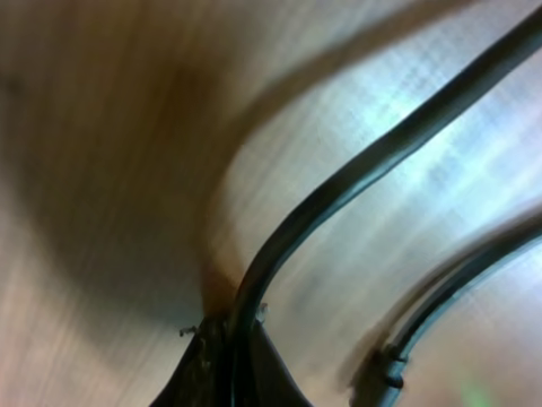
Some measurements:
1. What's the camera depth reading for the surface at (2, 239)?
0.074 m
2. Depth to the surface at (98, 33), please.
0.055 m
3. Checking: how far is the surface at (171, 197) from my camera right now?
0.074 m
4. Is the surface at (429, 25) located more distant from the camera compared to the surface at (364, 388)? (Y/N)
N
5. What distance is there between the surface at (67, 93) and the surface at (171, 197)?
0.027 m
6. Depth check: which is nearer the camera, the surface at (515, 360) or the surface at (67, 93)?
the surface at (67, 93)
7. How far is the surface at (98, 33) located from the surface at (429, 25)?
0.054 m
